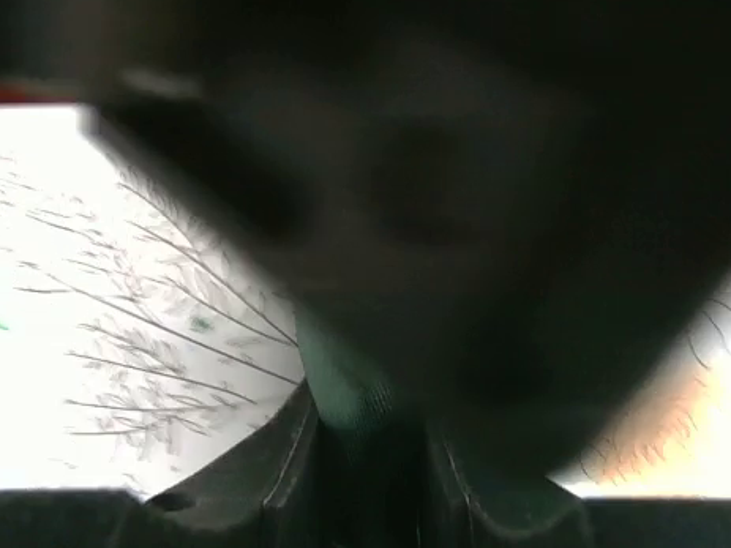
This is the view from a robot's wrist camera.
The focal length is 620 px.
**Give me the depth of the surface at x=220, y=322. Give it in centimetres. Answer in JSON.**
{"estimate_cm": 14.9}

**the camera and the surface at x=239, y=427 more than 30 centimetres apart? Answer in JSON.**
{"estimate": false}

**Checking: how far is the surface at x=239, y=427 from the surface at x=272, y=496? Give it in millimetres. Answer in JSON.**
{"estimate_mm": 88}

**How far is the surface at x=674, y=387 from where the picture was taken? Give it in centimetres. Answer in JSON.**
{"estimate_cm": 15.4}

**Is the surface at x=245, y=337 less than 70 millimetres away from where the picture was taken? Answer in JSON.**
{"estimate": false}

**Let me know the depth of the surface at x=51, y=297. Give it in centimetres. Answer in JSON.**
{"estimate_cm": 14.7}

